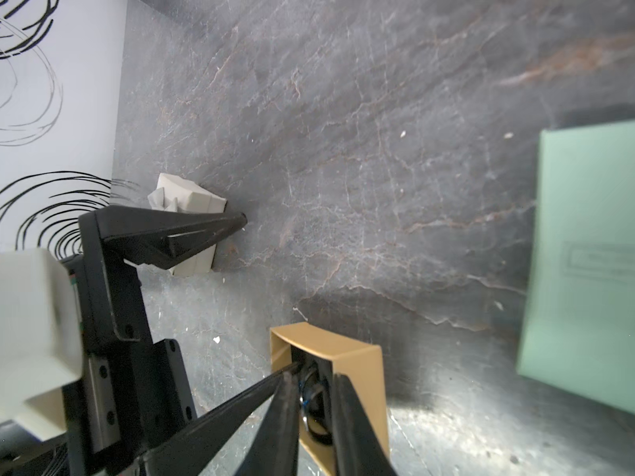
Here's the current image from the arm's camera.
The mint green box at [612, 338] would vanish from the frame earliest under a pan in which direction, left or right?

left

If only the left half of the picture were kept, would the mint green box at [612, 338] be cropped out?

yes

